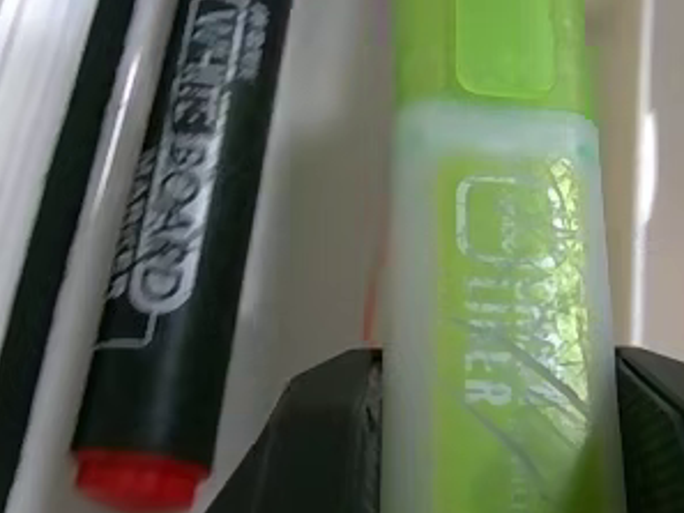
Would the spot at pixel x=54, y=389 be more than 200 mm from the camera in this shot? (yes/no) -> no
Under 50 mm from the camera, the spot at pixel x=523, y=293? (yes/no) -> no
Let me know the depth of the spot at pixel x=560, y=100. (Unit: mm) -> Depth: 104 mm.
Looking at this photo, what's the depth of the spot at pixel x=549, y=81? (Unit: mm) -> Its depth is about 105 mm.
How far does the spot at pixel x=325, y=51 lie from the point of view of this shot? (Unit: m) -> 0.153 m.
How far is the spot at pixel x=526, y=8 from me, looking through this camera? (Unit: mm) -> 111 mm or so.
